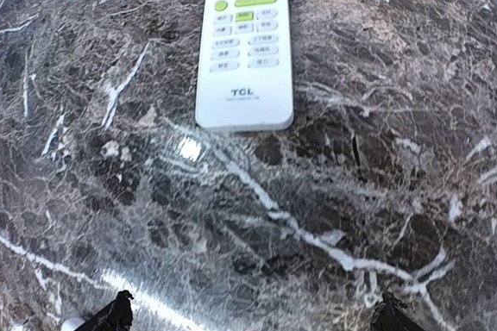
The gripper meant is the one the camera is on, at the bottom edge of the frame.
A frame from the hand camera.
fingertips—the white remote control at (245, 68) distance? A rough figure will do.
Approx. 13 cm.
